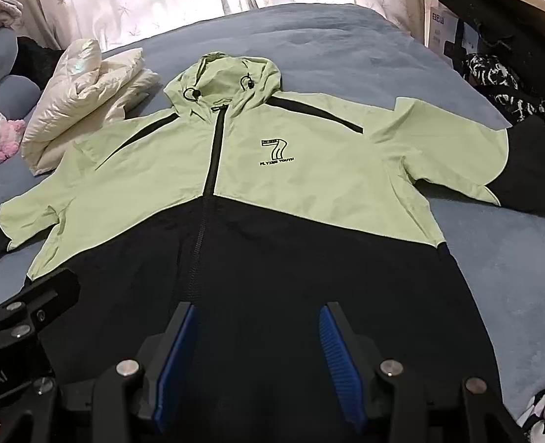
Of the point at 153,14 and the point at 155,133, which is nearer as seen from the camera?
the point at 155,133

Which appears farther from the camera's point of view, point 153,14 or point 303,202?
point 153,14

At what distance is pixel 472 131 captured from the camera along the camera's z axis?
416 millimetres

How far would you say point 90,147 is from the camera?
1.674 feet

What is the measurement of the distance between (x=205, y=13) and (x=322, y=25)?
0.685m

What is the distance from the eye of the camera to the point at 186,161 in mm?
467

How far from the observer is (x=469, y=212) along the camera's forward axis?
0.317 m

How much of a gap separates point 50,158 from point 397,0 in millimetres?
1388

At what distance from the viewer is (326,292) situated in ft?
0.906

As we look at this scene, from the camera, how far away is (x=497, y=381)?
169 millimetres

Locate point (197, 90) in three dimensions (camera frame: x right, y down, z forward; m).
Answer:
(-0.152, -0.273, 0.571)

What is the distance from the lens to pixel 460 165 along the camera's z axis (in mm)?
371

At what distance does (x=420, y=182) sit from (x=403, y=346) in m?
0.221

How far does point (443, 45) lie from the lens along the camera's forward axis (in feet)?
3.308

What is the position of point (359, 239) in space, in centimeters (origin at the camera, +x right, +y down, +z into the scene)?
(9.4, 1.9, 31.3)

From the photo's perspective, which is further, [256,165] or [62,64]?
[62,64]

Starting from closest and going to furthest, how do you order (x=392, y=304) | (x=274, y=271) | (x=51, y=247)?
(x=392, y=304) → (x=274, y=271) → (x=51, y=247)

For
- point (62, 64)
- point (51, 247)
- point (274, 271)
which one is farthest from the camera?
point (62, 64)

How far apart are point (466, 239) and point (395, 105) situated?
0.880 feet

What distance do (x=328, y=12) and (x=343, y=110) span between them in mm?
746

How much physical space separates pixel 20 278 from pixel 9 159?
605 mm

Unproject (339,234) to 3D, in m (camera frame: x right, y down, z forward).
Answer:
(0.073, 0.014, 0.323)

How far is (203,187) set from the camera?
41.6 cm
